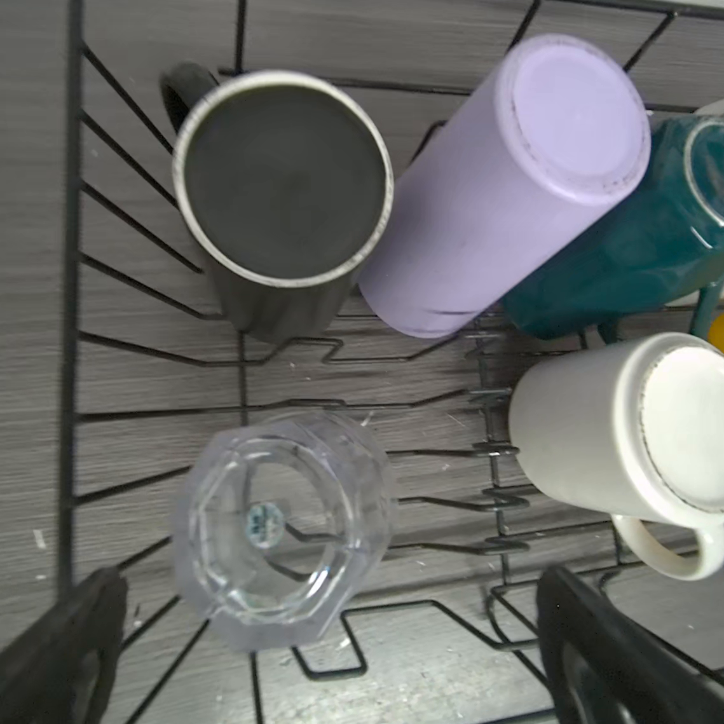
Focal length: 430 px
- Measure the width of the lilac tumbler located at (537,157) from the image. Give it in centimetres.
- 6.3 centimetres.
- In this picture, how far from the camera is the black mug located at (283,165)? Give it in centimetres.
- 15.7 centimetres.
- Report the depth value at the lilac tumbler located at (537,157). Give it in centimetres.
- 13.6 centimetres.
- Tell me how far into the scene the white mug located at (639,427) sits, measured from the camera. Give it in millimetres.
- 182 millimetres.
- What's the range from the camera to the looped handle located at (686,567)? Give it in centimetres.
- 21.0 centimetres.
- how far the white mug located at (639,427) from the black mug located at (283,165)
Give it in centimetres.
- 17.9 centimetres.
